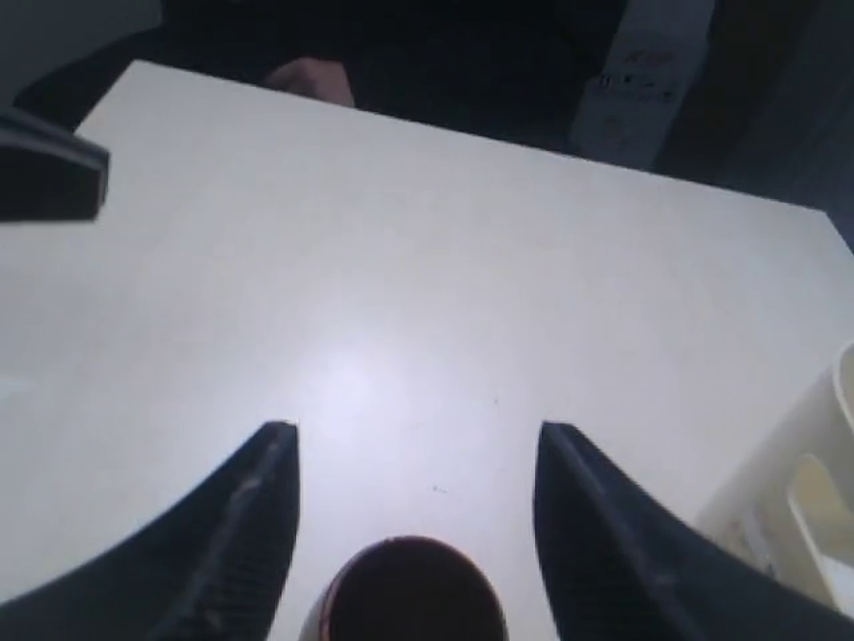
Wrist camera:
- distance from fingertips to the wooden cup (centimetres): 17.5
